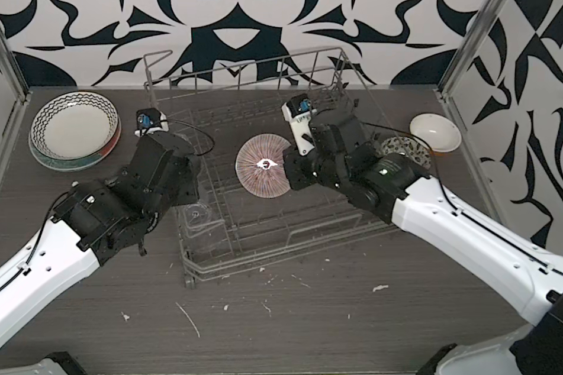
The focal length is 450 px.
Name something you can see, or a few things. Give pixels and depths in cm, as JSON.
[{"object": "clear faceted plastic cup", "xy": [196, 233], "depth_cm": 73.4}, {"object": "white orange small bowl", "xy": [437, 133], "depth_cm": 110.4}]
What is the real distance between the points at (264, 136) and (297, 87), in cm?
50.7
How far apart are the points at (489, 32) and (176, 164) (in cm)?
96.1
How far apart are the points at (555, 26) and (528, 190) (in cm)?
34.3
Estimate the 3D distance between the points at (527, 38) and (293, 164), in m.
0.651
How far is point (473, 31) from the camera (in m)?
1.114
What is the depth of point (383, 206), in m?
0.560
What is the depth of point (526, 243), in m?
0.473
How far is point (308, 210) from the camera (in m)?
0.956
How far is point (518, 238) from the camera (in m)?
0.480
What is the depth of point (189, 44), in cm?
116.7
